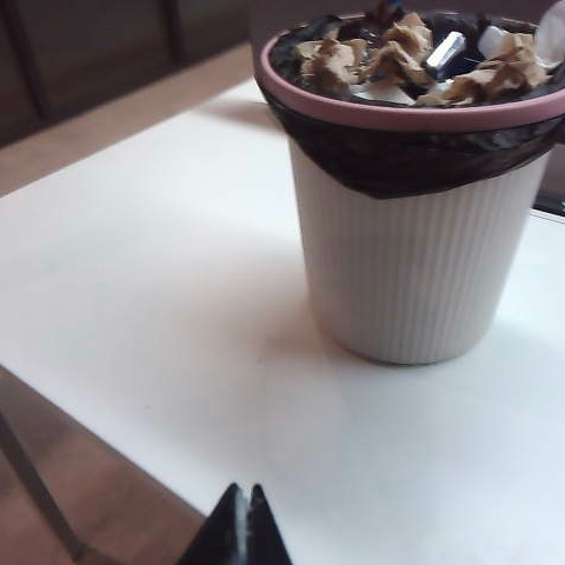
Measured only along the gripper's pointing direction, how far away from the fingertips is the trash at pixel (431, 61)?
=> I'd say 0.368 meters.
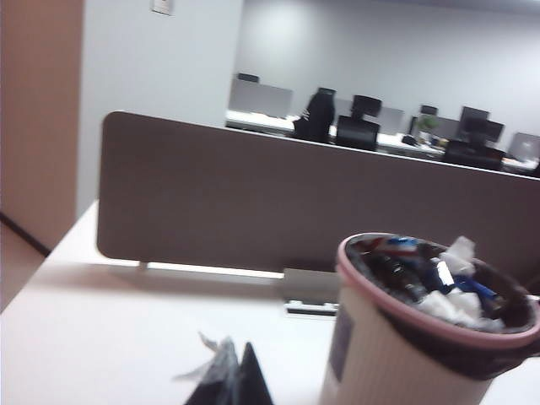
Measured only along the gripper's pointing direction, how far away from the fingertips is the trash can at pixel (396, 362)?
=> I'd say 0.234 meters.
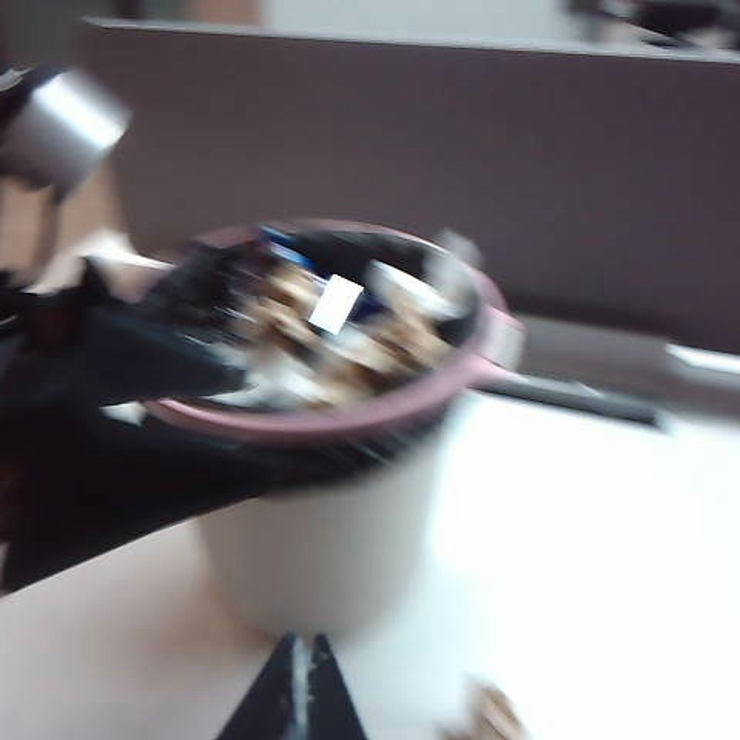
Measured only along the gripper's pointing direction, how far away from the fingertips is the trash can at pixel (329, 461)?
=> I'd say 0.233 meters.
